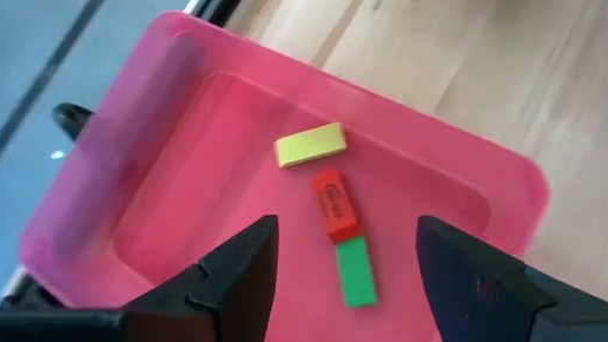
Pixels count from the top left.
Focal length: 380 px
**Question:** Which one is deeper in the image, pixel (601, 222) or the pink bin at (152, 189)?
**Answer:** pink bin at (152, 189)

**Question:** How far from the camera would you say pixel (506, 103) is (centimeters)?
**Answer:** 24.3

**Question:** Check if pixel (170, 113) is closer to camera than pixel (511, 59).
**Answer:** no

**Question:** distance from camera to pixel (37, 33) (centimeters)?
**Answer:** 169.0

**Question:** depth of pixel (113, 284)
Answer in centimeters.
**Answer:** 29.0

